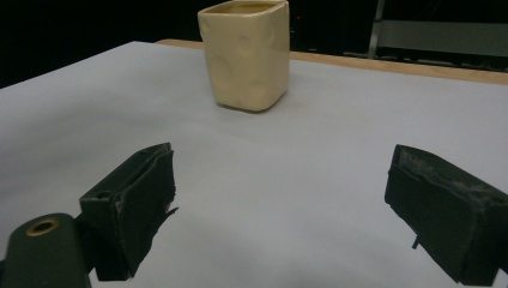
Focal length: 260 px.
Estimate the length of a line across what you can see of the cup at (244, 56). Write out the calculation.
Physical span ≈ 9.9 cm
Opposite edges: (205, 56), (289, 56)
Apparent span = 289 − 205 = 84 px
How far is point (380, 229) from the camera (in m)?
0.178
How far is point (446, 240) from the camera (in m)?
0.068
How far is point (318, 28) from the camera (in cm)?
164.7
